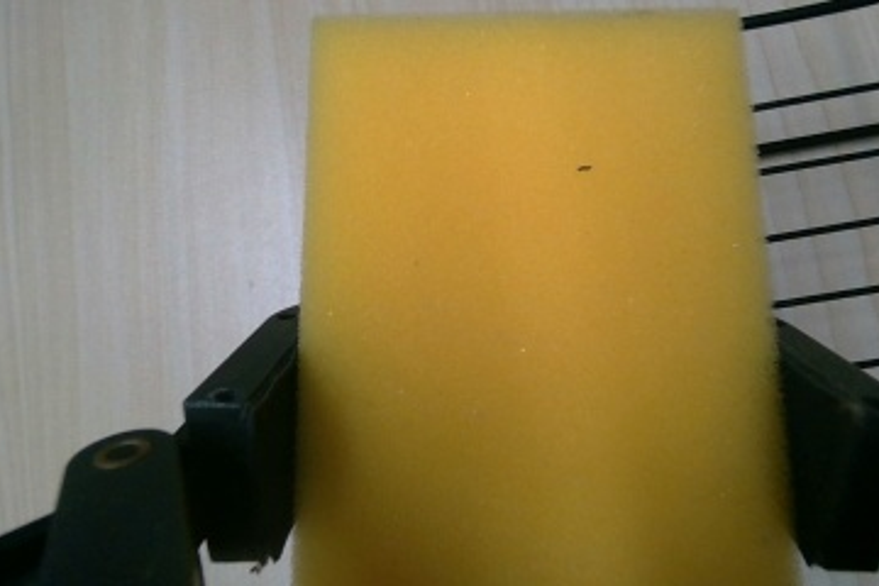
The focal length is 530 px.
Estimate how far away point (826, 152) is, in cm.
17.3
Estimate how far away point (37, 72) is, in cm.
20.4
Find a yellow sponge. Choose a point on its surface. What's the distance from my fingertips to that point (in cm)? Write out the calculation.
Where the fingertips would meet: at (509, 323), depth ≈ 11.2 cm
Yellow sponge: at (526, 303), depth ≈ 7.5 cm
Ahead = object depth − fingertip depth = 7.5 − 11.2 = -3.7 cm
Right of the fingertips ≈ -0.1 cm
Down from the fingertips ≈ -0.5 cm
Distance = √(ahead² + right² + down²) = √((-3.7)² + (-0.1)² + (-0.5)²) = 3.7 cm
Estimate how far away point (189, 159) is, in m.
0.192
